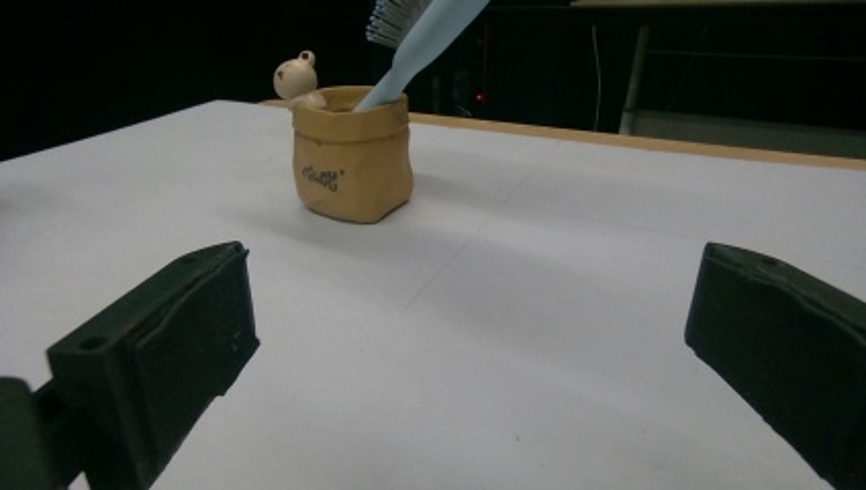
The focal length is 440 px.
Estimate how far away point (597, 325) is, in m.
0.205
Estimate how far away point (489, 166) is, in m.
0.380
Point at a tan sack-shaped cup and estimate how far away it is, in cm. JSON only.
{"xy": [352, 168], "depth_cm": 27.7}
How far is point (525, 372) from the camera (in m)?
0.183
